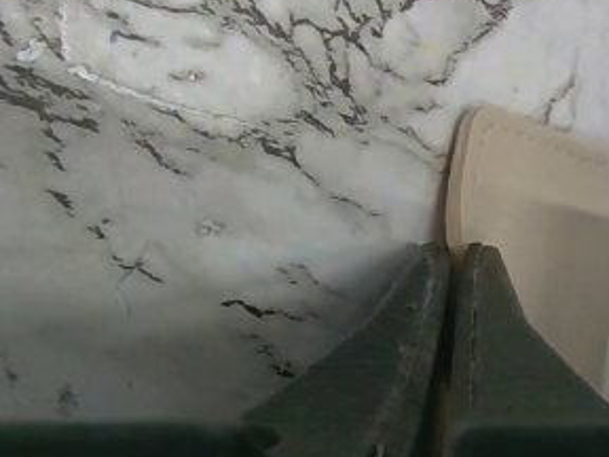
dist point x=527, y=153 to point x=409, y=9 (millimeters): 37
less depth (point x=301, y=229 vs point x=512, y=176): point x=301, y=229
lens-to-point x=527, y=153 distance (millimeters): 161
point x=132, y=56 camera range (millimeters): 117
